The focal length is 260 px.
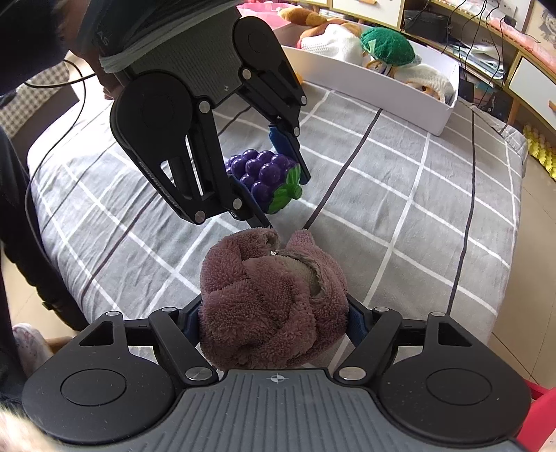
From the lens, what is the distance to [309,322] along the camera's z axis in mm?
98

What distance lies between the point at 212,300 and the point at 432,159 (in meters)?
0.258

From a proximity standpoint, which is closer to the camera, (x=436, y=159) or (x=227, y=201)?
(x=227, y=201)

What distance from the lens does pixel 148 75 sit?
79mm

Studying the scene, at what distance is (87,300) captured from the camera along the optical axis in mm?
167

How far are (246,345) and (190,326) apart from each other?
0.077 feet

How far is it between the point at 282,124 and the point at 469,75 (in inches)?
43.99

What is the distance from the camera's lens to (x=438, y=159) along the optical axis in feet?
0.761

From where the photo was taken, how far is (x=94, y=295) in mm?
169

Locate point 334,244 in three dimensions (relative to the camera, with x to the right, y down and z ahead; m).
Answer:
(0.040, 0.005, 0.188)

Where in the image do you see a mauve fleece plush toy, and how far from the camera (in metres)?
(271, 303), 0.102 metres

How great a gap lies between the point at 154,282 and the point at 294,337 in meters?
0.130

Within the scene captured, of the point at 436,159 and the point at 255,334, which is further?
the point at 436,159

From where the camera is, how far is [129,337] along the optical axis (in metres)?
0.075

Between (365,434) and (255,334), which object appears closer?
(365,434)

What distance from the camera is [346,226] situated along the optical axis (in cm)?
19.4

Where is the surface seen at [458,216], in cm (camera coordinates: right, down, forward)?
(16.7, -2.0, 19.8)

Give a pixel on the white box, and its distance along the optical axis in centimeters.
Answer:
[375, 87], 24.8 centimeters

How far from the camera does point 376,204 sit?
0.202 m
